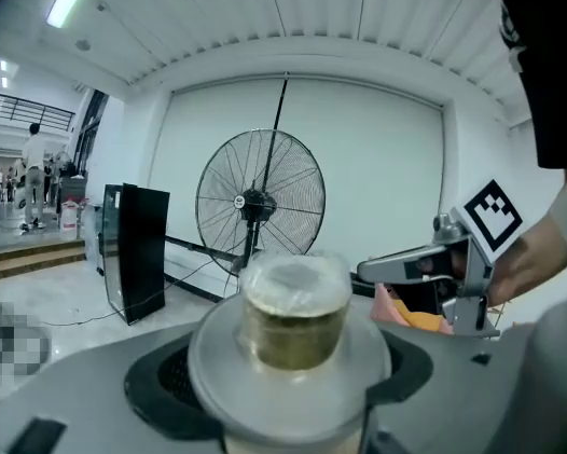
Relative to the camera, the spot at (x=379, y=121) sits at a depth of 1.3 m.
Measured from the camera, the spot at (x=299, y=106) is 1.5 m away.
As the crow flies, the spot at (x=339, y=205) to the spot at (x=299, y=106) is 1.1 m.
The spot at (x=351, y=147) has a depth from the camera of 1.4 m.
